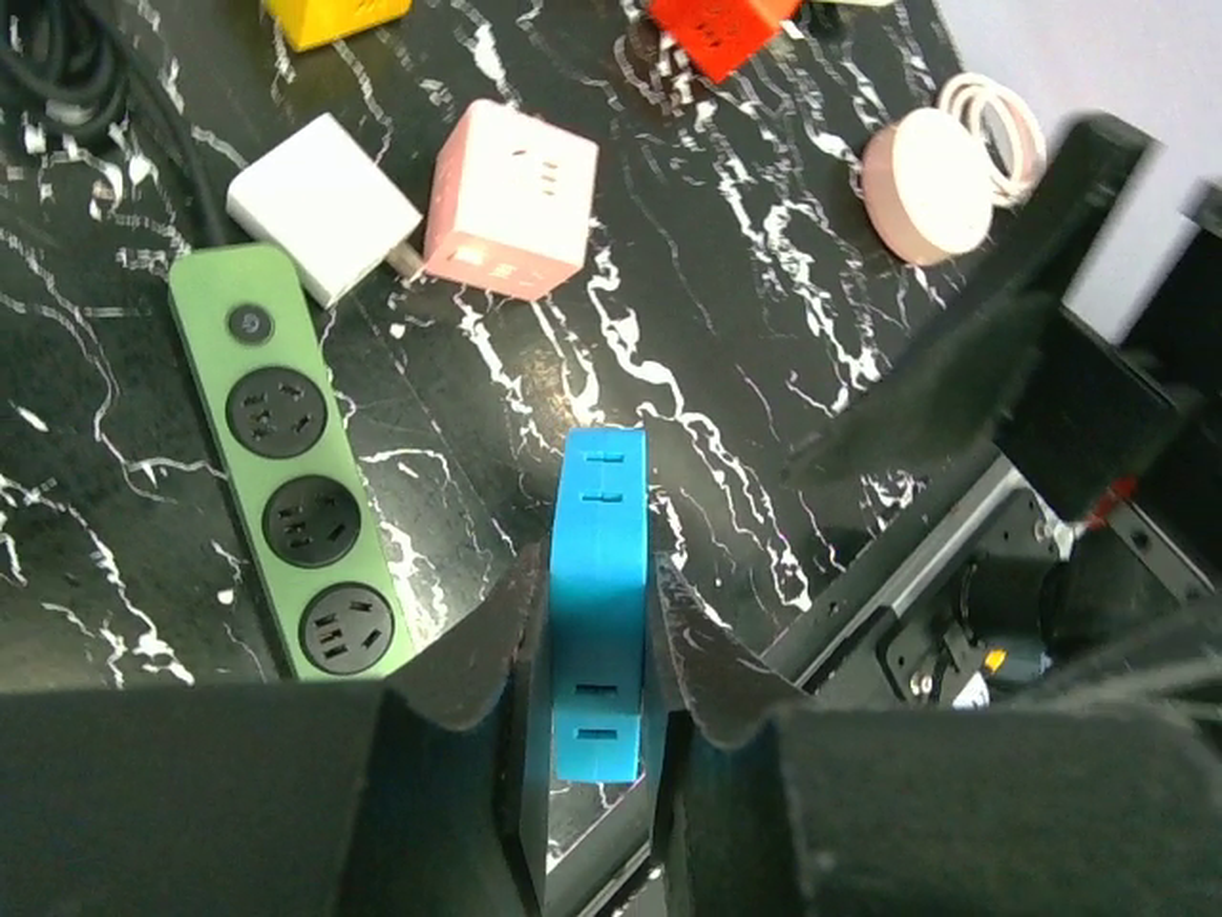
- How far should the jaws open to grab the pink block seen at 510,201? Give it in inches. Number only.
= 2.9
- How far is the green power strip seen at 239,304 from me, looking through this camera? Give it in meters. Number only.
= 0.286
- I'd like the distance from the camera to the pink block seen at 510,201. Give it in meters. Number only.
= 0.313
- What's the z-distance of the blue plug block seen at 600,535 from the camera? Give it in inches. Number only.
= 5.0
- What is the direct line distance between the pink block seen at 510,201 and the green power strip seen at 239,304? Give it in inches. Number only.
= 4.6
